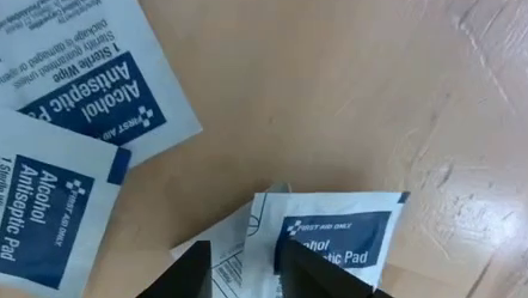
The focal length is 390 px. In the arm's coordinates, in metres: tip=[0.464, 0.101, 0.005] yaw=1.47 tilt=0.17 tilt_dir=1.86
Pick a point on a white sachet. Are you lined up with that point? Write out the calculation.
White sachet: pixel (8, 181)
Going straight down, the gripper lands at: (253, 258)
Offset right in the image ≈ -0.061 m
Offset up in the image ≈ 0.025 m
Image right, in the arm's axes = (cos(yaw), sin(yaw)) = (cos(1.47), sin(1.47)) = (0.101, 0.995)
Image up, in the arm's axes = (-sin(yaw), cos(yaw)) = (-0.995, 0.101)
Move = offset right * image right + offset up * image up = -0.061 * (0.101, 0.995) + 0.025 * (-0.995, 0.101) = (-0.031, -0.058) m
New position = tip + move = (0.464, 0.101) + (-0.031, -0.058) = (0.433, 0.043) m
Distance to move = sqrt((-0.031)^2 + (-0.058)^2) = 0.066 m
Lined up (within 0.02 m)? 0.066 >= 0.02, so no
